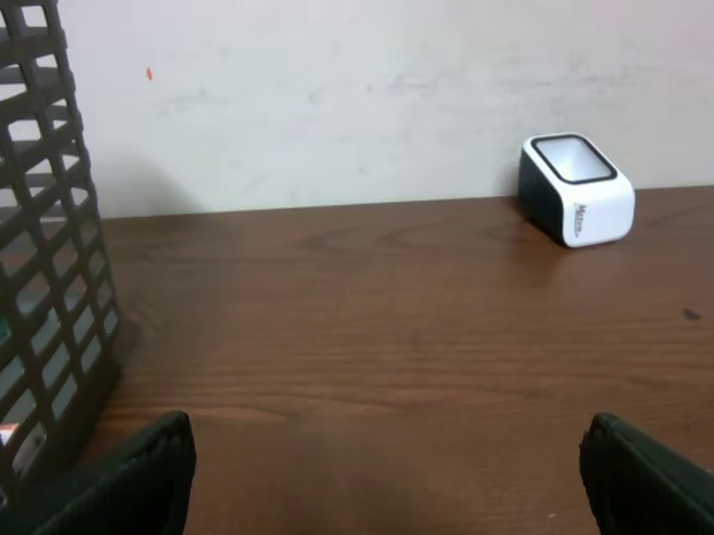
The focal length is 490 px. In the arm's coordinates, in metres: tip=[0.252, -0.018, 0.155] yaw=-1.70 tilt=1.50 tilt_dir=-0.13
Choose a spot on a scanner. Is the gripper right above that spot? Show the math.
Scanner: pixel (577, 189)
Spot straight below the gripper: below the picture
Gap right in the picture ~ 0.190 m
Gap up in the picture ~ 0.386 m
Picture right, in the arm's axes = (cos(yaw), sin(yaw)) = (cos(-1.70), sin(-1.70)) = (-0.129, -0.992)
Picture up, in the arm's axes = (-sin(yaw), cos(yaw)) = (0.992, -0.129)
Move = gap right * picture right + gap up * picture up = 0.190 * (-0.129, -0.992) + 0.386 * (0.992, -0.129) = (0.358, -0.238) m
New position = tip + move = (0.252, -0.018) + (0.358, -0.238) = (0.610, -0.256) m
Length of the move = sqrt(0.358**2 + (-0.238)**2) = 0.430 m
Lined up (within 0.02 m)? 0.430 >= 0.02, so no
